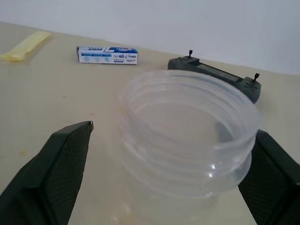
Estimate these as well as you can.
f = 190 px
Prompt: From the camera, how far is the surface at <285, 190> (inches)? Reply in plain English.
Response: Measured from the camera, the surface at <285, 190> is 2.4 inches away.

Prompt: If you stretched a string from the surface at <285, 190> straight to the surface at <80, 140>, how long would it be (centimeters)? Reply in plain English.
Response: The real-world distance between the surface at <285, 190> and the surface at <80, 140> is approximately 8.1 centimeters.

